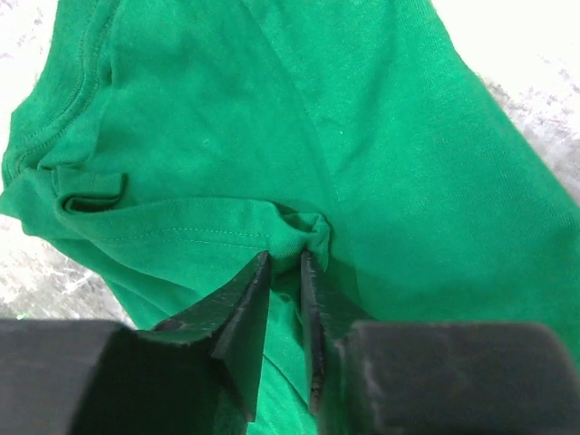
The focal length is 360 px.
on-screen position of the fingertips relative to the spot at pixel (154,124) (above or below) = below
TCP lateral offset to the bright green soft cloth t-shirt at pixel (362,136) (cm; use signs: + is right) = +2.8
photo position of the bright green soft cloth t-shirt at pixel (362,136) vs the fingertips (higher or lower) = higher
